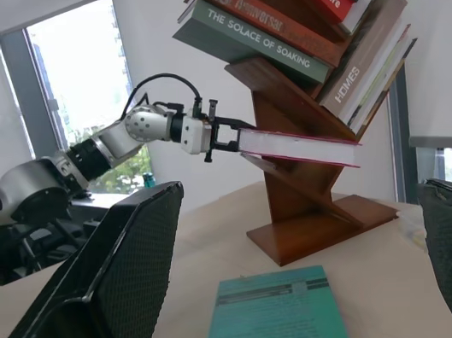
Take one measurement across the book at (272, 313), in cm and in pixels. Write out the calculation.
Actual size ≈ 14.7 cm
Endpoints: (213, 313), (339, 313)
Size in the image = 339 - 213 = 126 px
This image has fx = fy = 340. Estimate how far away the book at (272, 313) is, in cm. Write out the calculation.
Depth = focal length · actual size / size in the image = 340 · 14.7 / 126 = 39.7 cm
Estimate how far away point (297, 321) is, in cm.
36.4
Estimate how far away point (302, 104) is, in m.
0.52
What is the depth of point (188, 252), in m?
0.62
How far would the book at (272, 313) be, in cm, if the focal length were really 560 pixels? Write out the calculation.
Depth = focal length · actual size / size in the image = 560 · 14.7 / 126 = 65.3 cm
